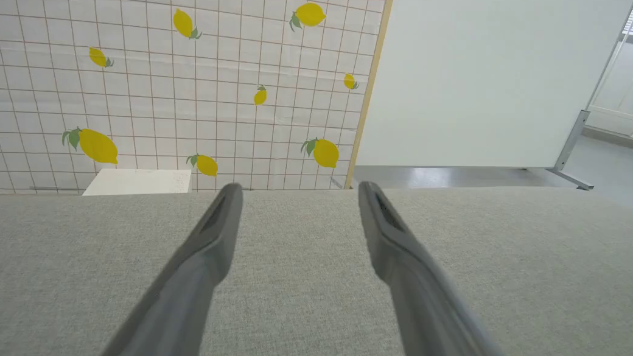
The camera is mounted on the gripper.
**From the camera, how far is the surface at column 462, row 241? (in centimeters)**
28.9 cm

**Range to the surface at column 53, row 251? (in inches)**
7.7 in

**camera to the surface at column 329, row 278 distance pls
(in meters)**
0.215 m

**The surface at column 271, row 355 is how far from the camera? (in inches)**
6.2 in

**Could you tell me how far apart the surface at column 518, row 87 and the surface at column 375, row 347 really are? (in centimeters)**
134.5 cm

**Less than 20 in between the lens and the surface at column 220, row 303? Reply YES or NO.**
YES

